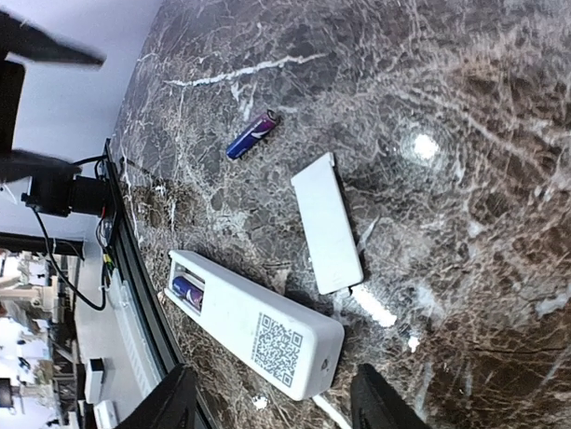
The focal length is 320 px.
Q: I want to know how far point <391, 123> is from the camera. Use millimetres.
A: 126
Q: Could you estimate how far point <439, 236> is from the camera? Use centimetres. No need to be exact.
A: 11
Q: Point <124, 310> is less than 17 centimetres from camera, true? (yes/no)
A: No.
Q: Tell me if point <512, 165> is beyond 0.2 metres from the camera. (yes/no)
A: No.
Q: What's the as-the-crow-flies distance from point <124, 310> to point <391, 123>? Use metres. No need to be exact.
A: 0.37
